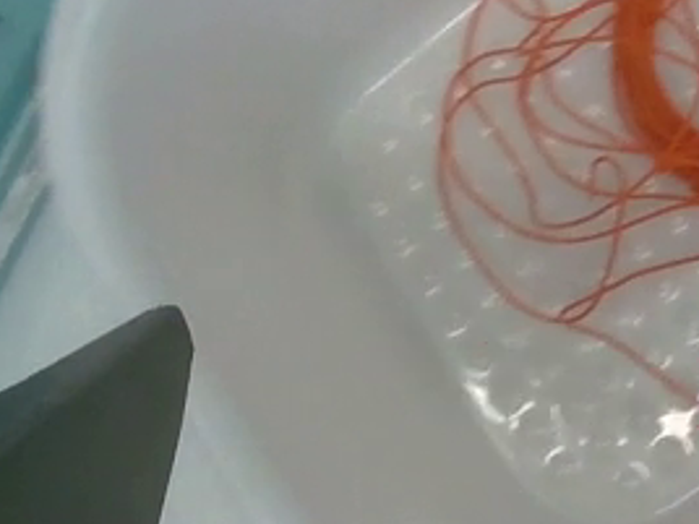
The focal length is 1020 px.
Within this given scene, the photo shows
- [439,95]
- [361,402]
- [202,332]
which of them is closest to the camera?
[202,332]

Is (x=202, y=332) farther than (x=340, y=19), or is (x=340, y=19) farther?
(x=340, y=19)

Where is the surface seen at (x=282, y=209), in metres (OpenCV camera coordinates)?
(-0.024, -0.019, 0.376)

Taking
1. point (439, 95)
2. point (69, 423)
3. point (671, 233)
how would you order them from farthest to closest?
point (439, 95), point (671, 233), point (69, 423)

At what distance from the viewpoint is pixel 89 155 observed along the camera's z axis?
27.4 cm

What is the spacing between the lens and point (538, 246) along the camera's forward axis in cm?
38.4

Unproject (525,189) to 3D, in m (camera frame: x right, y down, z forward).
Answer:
(0.068, -0.028, 0.387)

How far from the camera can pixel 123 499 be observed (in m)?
0.13

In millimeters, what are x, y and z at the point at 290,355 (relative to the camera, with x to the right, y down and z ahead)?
(-17, 29, 317)

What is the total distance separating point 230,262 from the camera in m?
0.31

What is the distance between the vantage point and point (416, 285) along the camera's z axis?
1.295ft

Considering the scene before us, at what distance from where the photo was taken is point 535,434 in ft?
1.25

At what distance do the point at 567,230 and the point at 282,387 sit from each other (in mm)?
140

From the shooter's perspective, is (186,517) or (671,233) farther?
(186,517)

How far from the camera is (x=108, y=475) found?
0.395 feet

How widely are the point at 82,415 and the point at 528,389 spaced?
0.946 feet

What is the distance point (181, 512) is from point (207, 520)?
1.1 centimetres

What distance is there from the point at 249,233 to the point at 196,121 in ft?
0.14

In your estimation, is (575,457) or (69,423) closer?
(69,423)

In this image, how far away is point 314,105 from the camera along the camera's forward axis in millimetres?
389

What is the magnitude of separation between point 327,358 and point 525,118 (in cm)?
12.4

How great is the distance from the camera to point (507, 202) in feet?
1.27

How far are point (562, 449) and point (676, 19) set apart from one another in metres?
0.17
